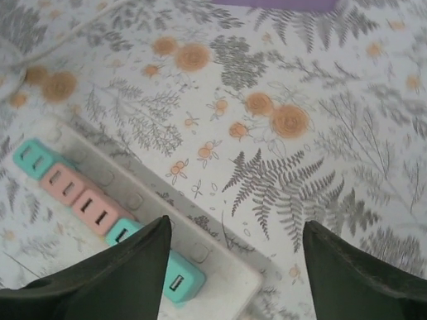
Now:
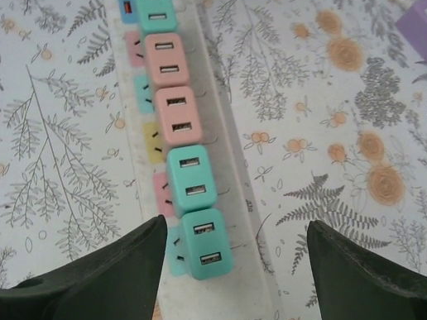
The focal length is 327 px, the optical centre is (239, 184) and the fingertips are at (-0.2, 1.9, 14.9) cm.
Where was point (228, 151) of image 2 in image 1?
[155, 199]
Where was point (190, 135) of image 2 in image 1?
[110, 218]
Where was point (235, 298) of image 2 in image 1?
[231, 289]
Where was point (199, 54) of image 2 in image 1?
[91, 154]
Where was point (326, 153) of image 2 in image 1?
[230, 137]
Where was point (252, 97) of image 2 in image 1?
[152, 145]
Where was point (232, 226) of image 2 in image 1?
[194, 244]
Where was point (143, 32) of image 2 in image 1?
[38, 179]
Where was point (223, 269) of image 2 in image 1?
[201, 281]
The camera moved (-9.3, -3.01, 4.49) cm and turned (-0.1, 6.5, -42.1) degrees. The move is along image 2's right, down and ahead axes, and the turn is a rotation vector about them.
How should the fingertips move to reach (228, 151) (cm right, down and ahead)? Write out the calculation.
Same point in image 1: (155, 199)
Lens distortion: small
Corrected for the turn = (155, 199) rotated by (0.1, -6.5, 42.1) degrees = (130, 123)
Shift in x = 130 − 228 = -98 px
Pixels from centre = 130 − 239 = -109 px
Depth = (focal length × move right − pixels from centre × move ahead) ÷ shift = (327 × (-9.3) − (-109) × 4.49) ÷ (-98) = (-3041.1 − (-489.41)) ÷ (-98) = -2551.69 ÷ (-98) = 26.0 cm
Right of the camera = (x − centre x) × depth ÷ focal length = (228 − 239) × 26.0 ÷ 327 = -0.9 cm
Down from the camera = (y − centre y) × depth ÷ focal length = (151 − 184) × 26.0 ÷ 327 = -2.6 cm
From the fingertips = (right, down, depth) − fingertips = (-0.9, -2.6, 26.0) − (-0.2, 1.9, 14.9) = (-0.7, -4.5, 11.1) cm
Between the fingers? no
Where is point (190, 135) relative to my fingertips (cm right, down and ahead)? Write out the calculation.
Same point in image 1: (110, 218)
Lens distortion: small
Corrected for the turn = (110, 218) rotated by (0.1, -6.5, 42.1) degrees = (80, 105)
Shift in x = 80 − 190 = -110 px
Pixels from centre = 80 − 239 = -159 px
Depth = (focal length × move right − pixels from centre × move ahead) ÷ shift = (327 × (-9.3) − (-159) × 4.49) ÷ (-110) = (-3041.1 − (-713.91)) ÷ (-110) = -2327.19 ÷ (-110) = 21.2 cm
Right of the camera = (x − centre x) × depth ÷ focal length = (190 − 239) × 21.2 ÷ 327 = -3.2 cm
Down from the camera = (y − centre y) × depth ÷ focal length = (135 − 184) × 21.2 ÷ 327 = -3.2 cm
From the fingertips = (right, down, depth) − fingertips = (-3.2, -3.2, 21.2) − (-0.2, 1.9, 14.9) = (-3.0, -5.1, 6.3) cm
Between the fingers? no
